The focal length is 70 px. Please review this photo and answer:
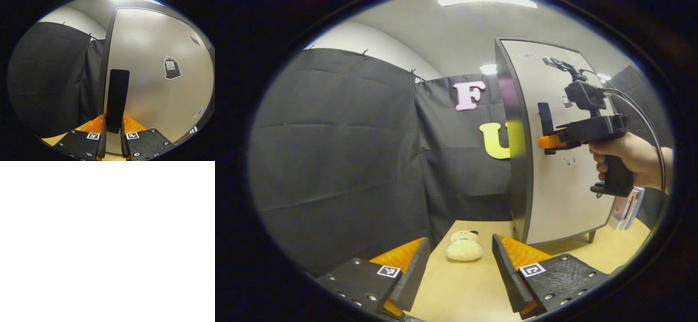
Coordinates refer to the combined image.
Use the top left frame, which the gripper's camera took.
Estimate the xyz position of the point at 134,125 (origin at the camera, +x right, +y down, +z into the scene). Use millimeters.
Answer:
(42, 83, 88)

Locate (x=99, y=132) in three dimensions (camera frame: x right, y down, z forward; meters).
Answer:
(-0.013, 0.085, 0.075)

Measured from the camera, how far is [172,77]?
0.11m

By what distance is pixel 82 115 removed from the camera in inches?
32.22

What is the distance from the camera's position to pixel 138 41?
13.5 centimetres

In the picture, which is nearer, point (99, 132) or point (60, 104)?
point (99, 132)

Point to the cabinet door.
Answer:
[148,89]

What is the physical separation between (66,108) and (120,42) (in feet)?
3.28

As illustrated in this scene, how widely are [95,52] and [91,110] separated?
2.954 feet

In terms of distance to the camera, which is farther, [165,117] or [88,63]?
[88,63]

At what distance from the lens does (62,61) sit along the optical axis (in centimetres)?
73.1

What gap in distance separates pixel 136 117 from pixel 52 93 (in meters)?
0.89

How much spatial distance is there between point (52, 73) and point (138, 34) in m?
0.87

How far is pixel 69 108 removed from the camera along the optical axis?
0.79m

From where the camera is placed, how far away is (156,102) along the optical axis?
122 millimetres

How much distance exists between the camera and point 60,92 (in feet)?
2.38

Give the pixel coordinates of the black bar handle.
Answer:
[118,94]

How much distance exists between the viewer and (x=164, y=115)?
0.362 ft
